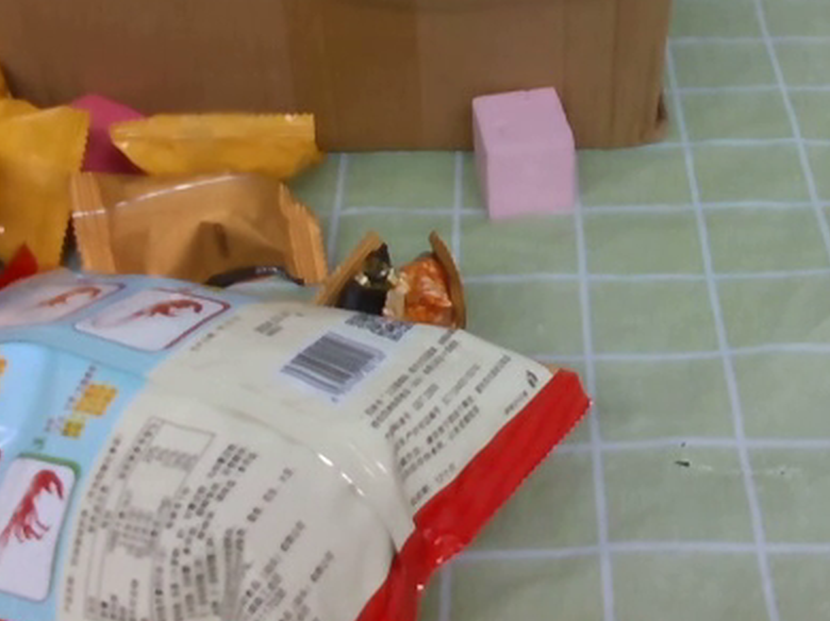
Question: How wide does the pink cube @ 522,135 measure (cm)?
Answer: Looks like 3.8 centimeters.

